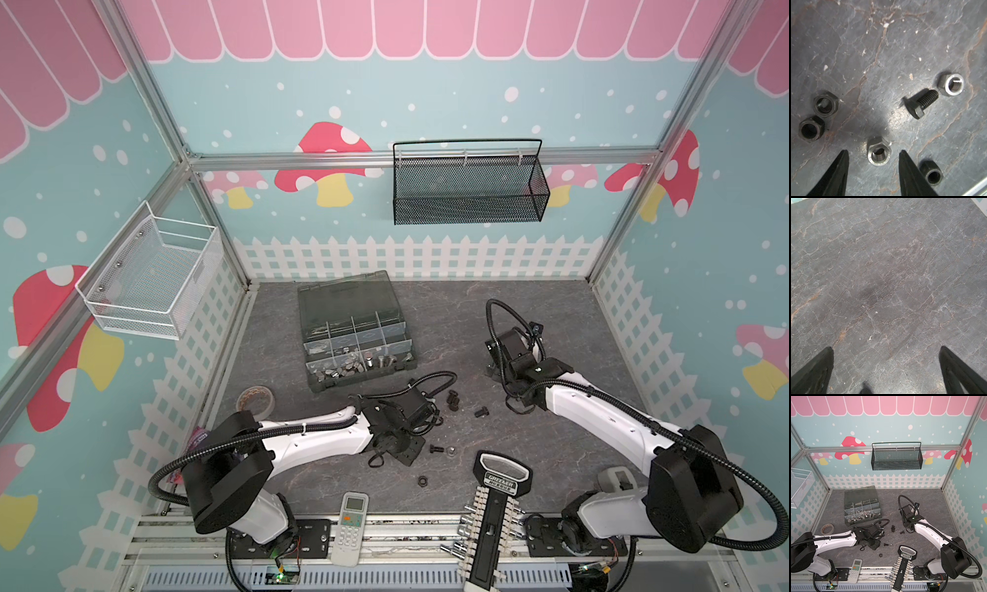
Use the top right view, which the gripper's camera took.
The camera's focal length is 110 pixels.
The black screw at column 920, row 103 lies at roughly 0.115 meters from the camera.
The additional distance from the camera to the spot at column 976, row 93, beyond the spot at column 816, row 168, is 0.028 meters.
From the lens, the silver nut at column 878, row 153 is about 0.122 meters away.
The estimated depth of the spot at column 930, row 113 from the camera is 0.133 meters.
